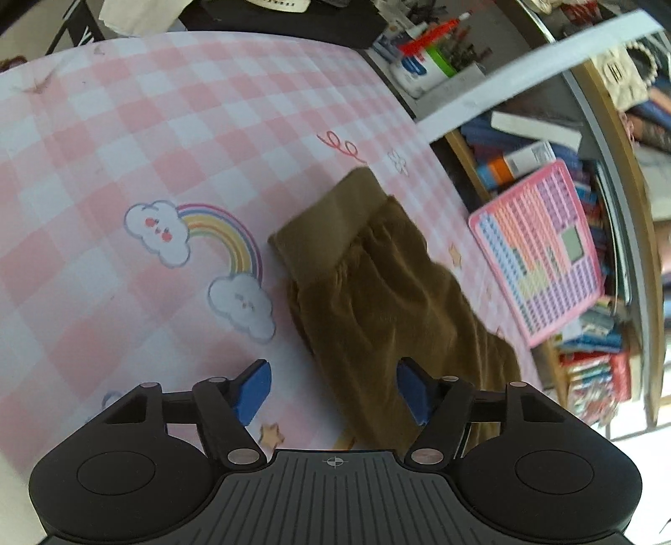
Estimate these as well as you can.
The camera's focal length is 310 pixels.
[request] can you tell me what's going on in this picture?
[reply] a black gripper is reaching toward a brown velvety garment on a pink and white checked cloth, with cluttered shelves of books and stationery behind it.
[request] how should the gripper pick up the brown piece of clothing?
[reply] pinch a fold of the fabric between the fingertips and lift it gently so the tablecloth doesn't come with it.
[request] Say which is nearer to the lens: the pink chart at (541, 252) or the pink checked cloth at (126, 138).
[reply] pink checked cloth
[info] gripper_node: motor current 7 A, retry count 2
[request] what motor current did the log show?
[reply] 7 A
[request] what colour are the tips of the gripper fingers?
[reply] blue
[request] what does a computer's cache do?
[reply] it keeps recently or often used data close at hand so it can be fetched faster.
